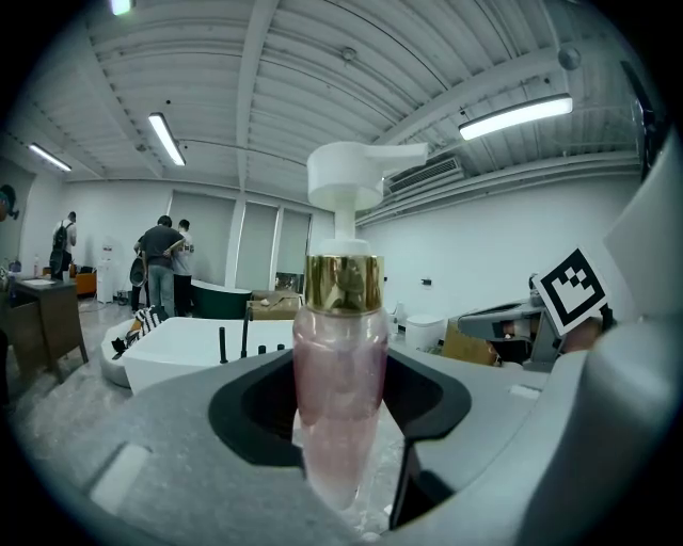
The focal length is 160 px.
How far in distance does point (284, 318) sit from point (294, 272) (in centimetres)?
190.7

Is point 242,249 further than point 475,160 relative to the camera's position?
Yes

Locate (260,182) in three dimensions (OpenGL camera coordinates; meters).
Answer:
(-1.828, 1.996, -3.224)

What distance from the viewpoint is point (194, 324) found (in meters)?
1.001

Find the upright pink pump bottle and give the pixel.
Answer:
(339, 394)

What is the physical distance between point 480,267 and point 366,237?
3091 millimetres

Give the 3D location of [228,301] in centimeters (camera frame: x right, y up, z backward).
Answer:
(-207.1, -58.4, -262.1)

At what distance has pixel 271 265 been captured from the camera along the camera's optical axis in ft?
12.148

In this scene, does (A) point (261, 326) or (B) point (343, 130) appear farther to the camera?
(B) point (343, 130)

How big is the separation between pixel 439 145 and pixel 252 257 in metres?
4.175

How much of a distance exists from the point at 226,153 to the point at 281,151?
0.994 metres

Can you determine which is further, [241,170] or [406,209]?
[406,209]

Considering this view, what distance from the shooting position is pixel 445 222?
8.686 ft

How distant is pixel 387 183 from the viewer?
298.3 centimetres

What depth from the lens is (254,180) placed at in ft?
10.231

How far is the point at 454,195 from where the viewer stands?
2421 millimetres

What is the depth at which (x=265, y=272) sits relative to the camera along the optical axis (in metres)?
3.699

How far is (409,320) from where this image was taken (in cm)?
231.0
